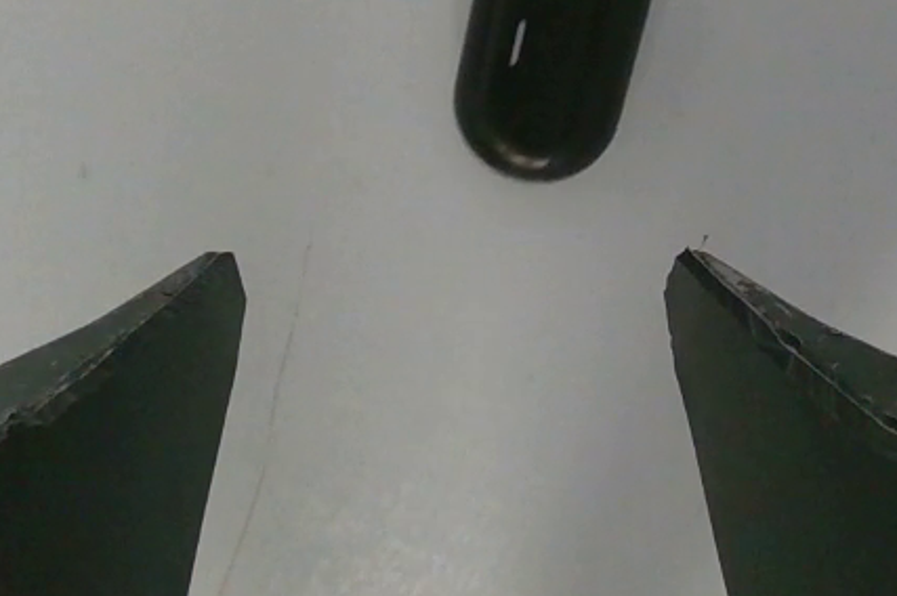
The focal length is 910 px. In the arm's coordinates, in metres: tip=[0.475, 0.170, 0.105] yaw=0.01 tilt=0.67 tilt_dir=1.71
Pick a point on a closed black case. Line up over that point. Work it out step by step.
Closed black case: pixel (553, 36)
Where the gripper would land: (486, 173)
Gap right in the image ≈ 0.015 m
Gap up in the image ≈ 0.034 m
Image right, in the arm's axes = (cos(yaw), sin(yaw)) = (cos(0.01), sin(0.01)) = (1.000, 0.010)
Image up, in the arm's axes = (-sin(yaw), cos(yaw)) = (-0.010, 1.000)
Move = gap right * image right + gap up * image up = 0.015 * (1.000, 0.010) + 0.034 * (-0.010, 1.000) = (0.015, 0.034) m
Goal = tip + move = (0.475, 0.170) + (0.015, 0.034) = (0.490, 0.204) m
Distance to move = sqrt(0.015^2 + 0.034^2) = 0.037 m
Lined up before moving (within 0.02 m)? 0.037 >= 0.02, so no
